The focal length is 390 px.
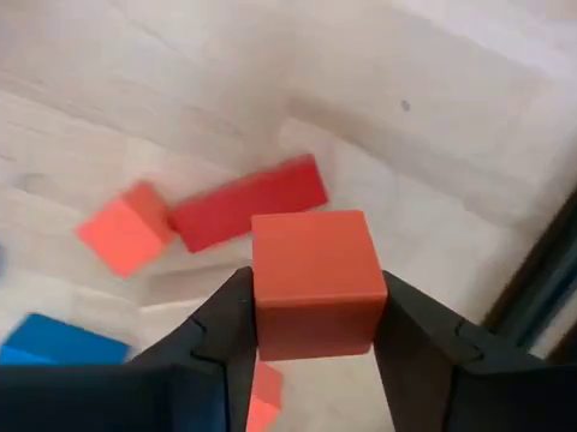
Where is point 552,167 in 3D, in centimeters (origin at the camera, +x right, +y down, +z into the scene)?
(13.5, -2.5, 20.3)

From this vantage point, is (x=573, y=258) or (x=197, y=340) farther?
(x=573, y=258)

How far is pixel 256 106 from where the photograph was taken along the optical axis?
0.604ft

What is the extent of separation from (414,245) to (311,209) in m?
0.066

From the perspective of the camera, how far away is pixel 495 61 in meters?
0.182

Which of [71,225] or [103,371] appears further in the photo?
[71,225]

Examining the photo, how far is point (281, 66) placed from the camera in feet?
0.584

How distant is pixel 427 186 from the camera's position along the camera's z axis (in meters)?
0.204

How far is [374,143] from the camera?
194 mm

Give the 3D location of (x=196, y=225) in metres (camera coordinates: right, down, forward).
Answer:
(-0.045, 0.004, 0.189)

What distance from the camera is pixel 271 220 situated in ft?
0.345

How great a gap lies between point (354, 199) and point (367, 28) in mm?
81

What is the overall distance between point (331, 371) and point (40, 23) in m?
0.243

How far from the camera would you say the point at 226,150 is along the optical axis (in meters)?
0.192

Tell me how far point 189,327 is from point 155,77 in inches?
5.58

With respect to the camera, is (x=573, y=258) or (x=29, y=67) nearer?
(x=29, y=67)

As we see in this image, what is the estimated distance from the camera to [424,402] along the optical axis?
2.82 inches

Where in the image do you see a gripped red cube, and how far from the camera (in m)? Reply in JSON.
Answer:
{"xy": [315, 285], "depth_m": 0.088}
